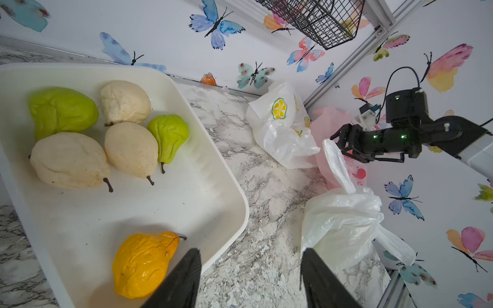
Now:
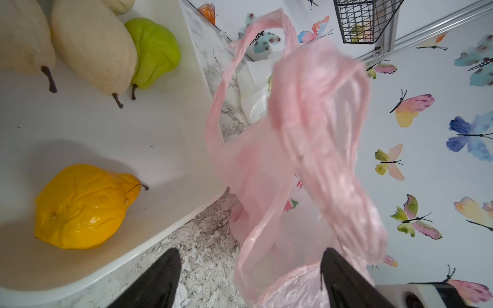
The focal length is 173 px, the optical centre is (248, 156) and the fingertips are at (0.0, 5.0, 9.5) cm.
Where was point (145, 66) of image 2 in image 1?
[165, 147]
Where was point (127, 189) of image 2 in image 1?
[167, 244]
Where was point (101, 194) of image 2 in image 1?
[147, 253]
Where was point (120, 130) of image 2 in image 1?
[157, 199]
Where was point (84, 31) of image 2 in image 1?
[121, 146]
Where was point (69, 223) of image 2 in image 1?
[130, 279]
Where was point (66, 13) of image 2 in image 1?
[111, 141]
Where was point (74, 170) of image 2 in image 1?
[129, 239]
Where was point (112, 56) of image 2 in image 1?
[140, 153]
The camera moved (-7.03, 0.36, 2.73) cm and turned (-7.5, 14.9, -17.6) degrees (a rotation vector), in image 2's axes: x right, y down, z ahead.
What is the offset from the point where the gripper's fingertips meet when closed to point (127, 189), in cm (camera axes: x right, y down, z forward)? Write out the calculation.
In image 1: (167, 244)
Lens distortion: small
With the camera's turn undone = (167, 244) rotated by (7.5, -14.9, 17.6) degrees = (85, 192)
Shift in x = 85 − 127 = -42 px
Pixels from centre = 85 − 248 = -163 px
Depth = (focal length × move right − pixels from centre × move ahead) ÷ shift = (173 × (-7.03) − (-163) × 2.73) ÷ (-42) = (-1216.19 − (-444.99)) ÷ (-42) = -771.2 ÷ (-42) = 18.4 cm
Right of the camera ≈ -12.9 cm
Down from the camera ≈ 3.3 cm
From the fingertips = (right, down, depth) − fingertips = (-12.9, 3.3, 18.4) − (0.0, 5.0, 9.5) = (-12.9, -1.7, 8.9) cm
Between the fingers? no
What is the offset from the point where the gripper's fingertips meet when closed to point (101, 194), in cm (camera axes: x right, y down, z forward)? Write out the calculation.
In image 1: (147, 253)
Lens distortion: small
With the camera's turn undone = (147, 253) rotated by (7.5, -14.9, 17.6) degrees = (55, 197)
Shift in x = 55 − 101 = -46 px
Pixels from centre = 55 − 248 = -193 px
Depth = (focal length × move right − pixels from centre × move ahead) ÷ shift = (173 × (-7.03) − (-193) × 2.73) ÷ (-46) = (-1216.19 − (-526.89)) ÷ (-46) = -689.3 ÷ (-46) = 15.0 cm
Right of the camera ≈ -12.8 cm
Down from the camera ≈ 3.1 cm
From the fingertips = (right, down, depth) − fingertips = (-12.8, 3.1, 15.0) − (0.0, 5.0, 9.5) = (-12.8, -1.9, 5.5) cm
Between the fingers? no
